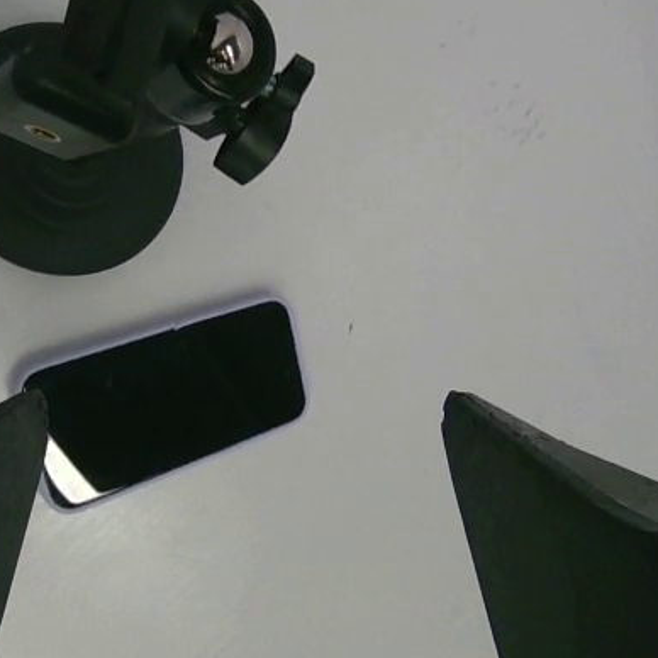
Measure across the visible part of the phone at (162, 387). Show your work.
Physical span: about 6.9 cm
Edges: (147, 338), (186, 464)
Span in pixels = sqrt((186 - 147)^2 + (464 - 338)^2) = 132 px
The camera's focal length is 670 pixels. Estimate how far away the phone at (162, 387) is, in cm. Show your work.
Distance from the camera = focal length * physical span / span in pixels = 670 * 6.9 / 132 = 35.0 cm
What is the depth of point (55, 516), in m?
0.321
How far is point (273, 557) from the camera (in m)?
0.382
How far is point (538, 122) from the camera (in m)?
0.450
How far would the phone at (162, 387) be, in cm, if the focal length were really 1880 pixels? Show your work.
Distance from the camera = focal length * physical span / span in pixels = 1880 * 6.9 / 132 = 98.3 cm
